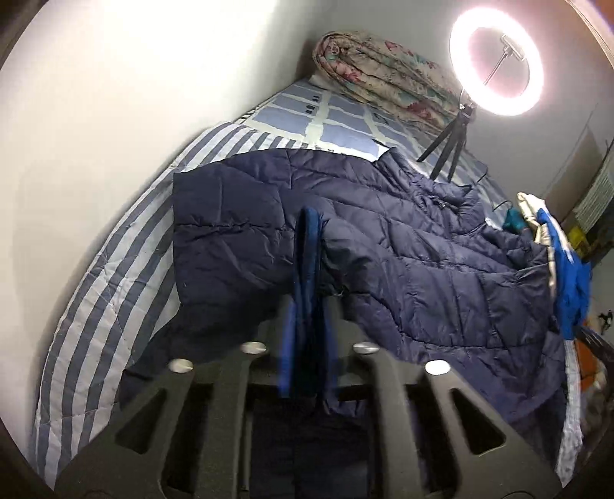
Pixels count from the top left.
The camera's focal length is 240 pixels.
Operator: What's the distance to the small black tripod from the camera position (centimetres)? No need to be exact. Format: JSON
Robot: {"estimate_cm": 43}
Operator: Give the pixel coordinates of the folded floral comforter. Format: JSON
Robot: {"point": [383, 72]}
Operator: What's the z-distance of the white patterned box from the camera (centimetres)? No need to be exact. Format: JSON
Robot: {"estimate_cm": null}
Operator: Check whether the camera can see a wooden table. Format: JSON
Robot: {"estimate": false}
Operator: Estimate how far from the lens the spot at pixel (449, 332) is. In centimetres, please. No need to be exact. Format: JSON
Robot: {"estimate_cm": 20}
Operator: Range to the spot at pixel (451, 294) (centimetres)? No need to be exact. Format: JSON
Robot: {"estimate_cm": 23}
